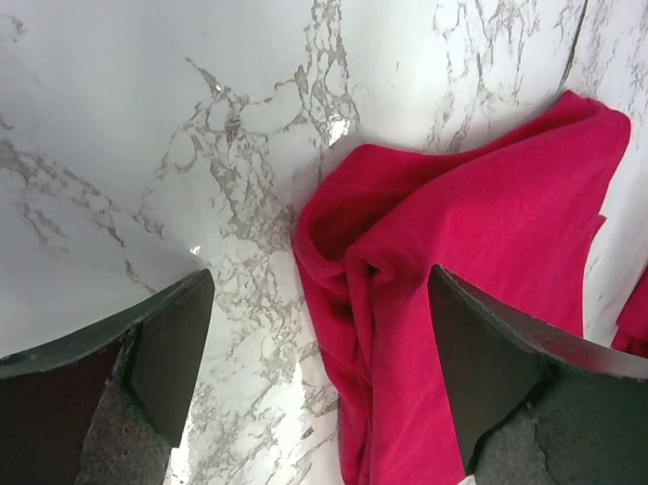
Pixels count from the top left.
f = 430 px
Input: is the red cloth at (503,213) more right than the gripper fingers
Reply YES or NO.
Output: YES
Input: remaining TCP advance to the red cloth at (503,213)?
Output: 4.3 centimetres in the pointing direction.
